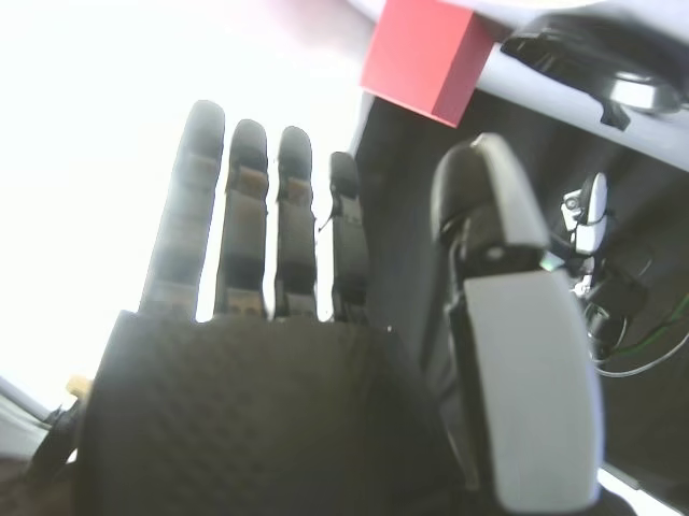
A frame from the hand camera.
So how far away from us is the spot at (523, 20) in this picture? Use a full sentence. The camera is separated from the spot at (523, 20) by 352 mm.
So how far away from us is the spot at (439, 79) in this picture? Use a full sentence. The camera is separated from the spot at (439, 79) by 424 mm.
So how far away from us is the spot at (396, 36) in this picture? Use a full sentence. The camera is separated from the spot at (396, 36) by 442 mm.
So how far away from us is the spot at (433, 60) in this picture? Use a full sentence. The camera is separated from the spot at (433, 60) by 425 mm.
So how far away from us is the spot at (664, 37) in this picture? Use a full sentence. The camera is separated from the spot at (664, 37) by 255 mm.
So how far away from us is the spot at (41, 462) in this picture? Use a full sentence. The camera is separated from the spot at (41, 462) by 380 mm.
